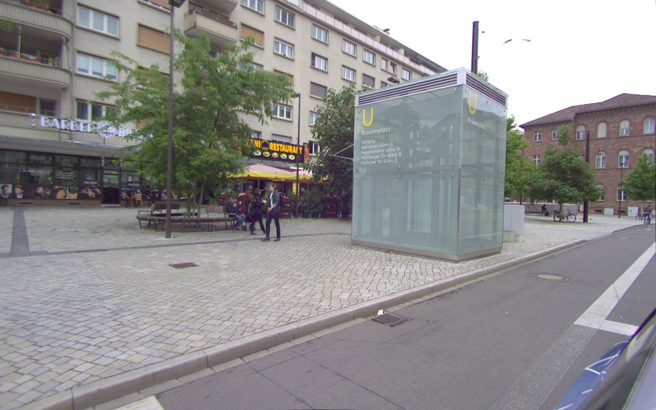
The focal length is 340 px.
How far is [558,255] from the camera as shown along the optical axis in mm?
9996

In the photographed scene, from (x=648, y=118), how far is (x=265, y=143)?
59184mm

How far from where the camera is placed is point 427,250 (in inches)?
332

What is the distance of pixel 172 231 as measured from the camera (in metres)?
11.8

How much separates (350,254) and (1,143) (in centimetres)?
2054

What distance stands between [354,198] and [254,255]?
3.53 m

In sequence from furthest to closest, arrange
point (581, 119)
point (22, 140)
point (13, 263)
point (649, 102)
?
point (581, 119) → point (649, 102) → point (22, 140) → point (13, 263)

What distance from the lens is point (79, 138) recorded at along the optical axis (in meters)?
20.6

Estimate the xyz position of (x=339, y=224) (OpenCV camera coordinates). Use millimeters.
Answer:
(808, 1146, 16934)

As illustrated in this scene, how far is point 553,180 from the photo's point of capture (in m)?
27.5

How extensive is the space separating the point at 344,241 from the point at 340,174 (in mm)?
8233

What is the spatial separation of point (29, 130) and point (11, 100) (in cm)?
328

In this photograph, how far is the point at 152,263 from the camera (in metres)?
7.30

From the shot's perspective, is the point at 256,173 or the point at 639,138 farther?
the point at 639,138

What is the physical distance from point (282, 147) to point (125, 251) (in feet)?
67.7

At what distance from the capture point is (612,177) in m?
53.8

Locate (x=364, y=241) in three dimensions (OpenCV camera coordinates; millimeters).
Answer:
(1204, 1137, 9970)

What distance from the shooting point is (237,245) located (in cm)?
988

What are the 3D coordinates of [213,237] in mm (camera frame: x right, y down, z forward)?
(-3556, 1138, 10978)

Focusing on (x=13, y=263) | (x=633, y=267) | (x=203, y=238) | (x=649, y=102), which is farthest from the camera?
(x=649, y=102)

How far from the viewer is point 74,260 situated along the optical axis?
7.21 meters

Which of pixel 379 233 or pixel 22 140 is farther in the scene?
pixel 22 140

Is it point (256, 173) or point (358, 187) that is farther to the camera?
point (256, 173)
